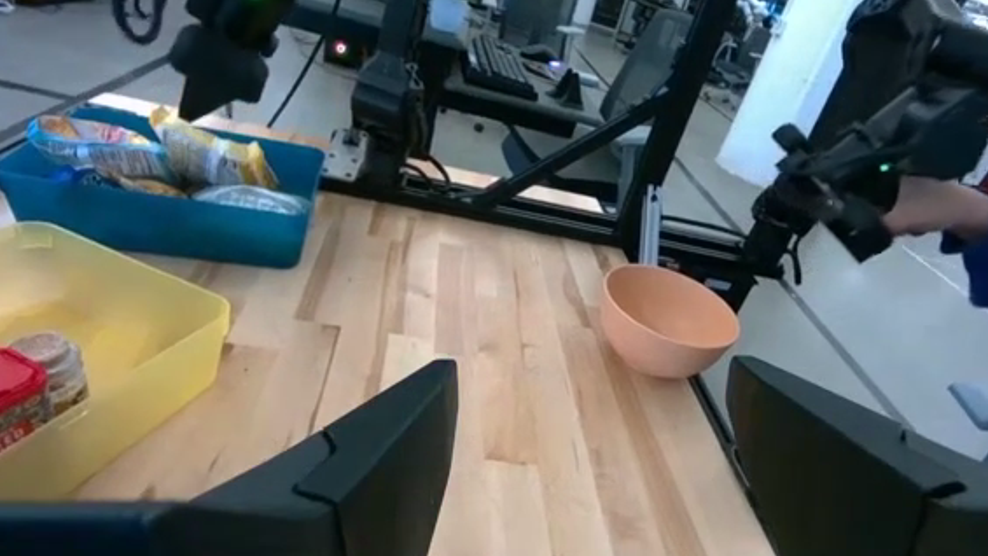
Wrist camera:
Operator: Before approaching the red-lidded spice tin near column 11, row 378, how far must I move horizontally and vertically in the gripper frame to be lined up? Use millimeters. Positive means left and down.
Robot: 288, 92
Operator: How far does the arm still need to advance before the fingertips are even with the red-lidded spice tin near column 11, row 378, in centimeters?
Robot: 16.0
